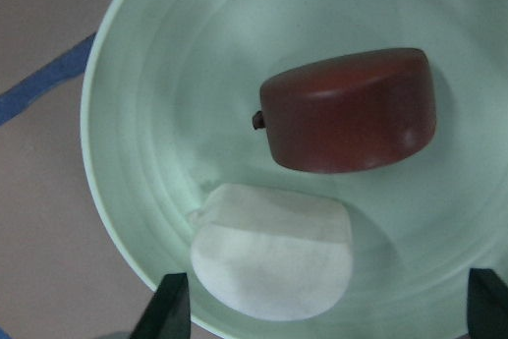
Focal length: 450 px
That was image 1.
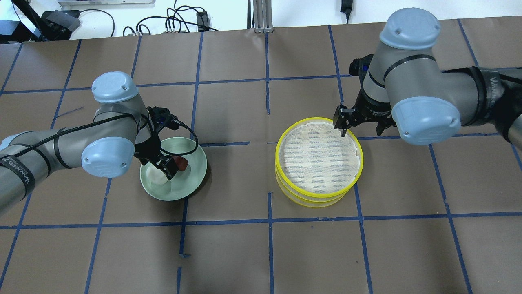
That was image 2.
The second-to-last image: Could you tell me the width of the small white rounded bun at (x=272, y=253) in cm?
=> roughly 6.2cm
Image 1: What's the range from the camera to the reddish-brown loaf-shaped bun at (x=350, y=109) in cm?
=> The depth is 14.5cm.
